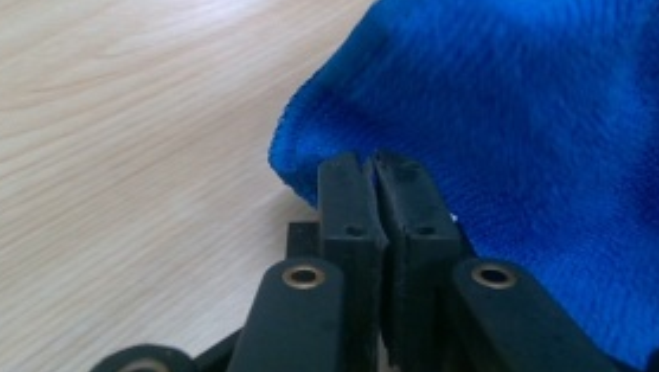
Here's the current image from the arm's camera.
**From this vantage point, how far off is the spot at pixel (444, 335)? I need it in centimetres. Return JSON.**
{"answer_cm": 7.9}

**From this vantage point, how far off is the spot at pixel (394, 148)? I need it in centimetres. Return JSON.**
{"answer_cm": 12.6}

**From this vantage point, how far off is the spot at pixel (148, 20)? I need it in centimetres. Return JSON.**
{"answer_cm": 17.3}

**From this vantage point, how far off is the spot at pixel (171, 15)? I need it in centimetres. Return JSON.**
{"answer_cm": 17.5}

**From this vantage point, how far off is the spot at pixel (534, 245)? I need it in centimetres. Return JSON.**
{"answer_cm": 13.2}

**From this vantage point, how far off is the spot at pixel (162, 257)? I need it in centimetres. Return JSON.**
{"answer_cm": 13.1}

